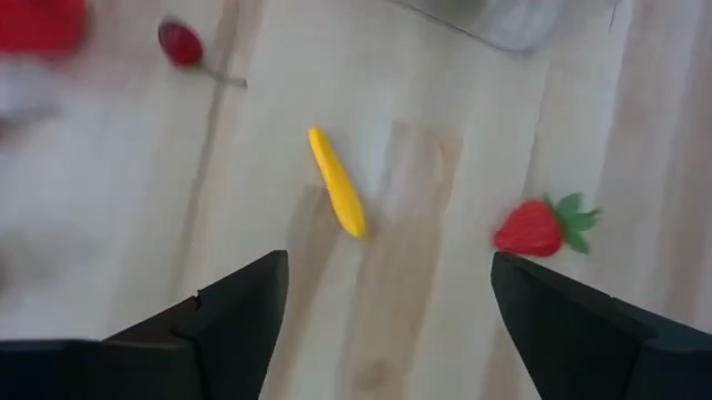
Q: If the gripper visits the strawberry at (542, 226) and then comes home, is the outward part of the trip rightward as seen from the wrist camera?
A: yes
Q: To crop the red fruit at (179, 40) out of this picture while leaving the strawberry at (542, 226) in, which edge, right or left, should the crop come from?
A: left
